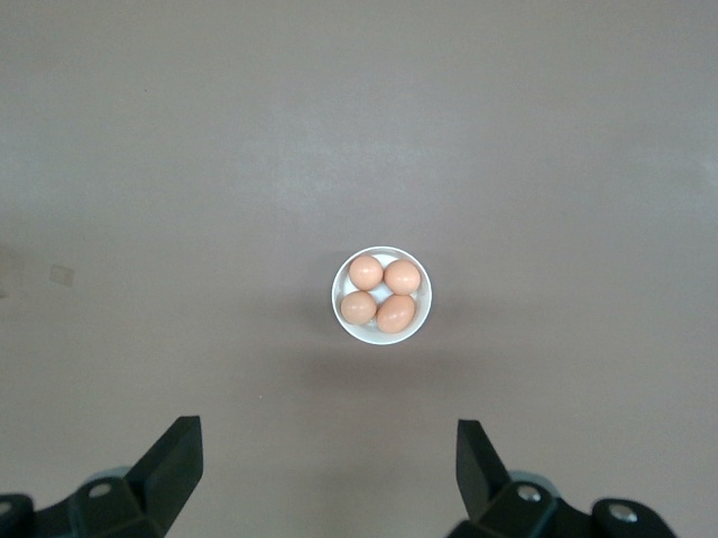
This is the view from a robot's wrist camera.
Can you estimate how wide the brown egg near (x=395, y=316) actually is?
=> 4.4 centimetres.
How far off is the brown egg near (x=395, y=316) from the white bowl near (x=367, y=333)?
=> 4.2 centimetres.
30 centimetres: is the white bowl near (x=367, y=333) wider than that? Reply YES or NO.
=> NO.
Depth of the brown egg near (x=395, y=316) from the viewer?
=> 51.3 centimetres.
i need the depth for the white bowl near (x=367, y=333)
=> 52.7 centimetres.
